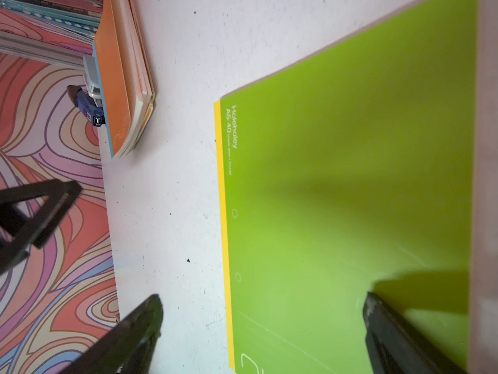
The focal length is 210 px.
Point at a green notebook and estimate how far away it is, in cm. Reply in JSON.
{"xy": [346, 139], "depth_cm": 10.2}
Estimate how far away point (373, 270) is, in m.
0.099
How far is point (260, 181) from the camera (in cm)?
14.6
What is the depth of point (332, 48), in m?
0.103
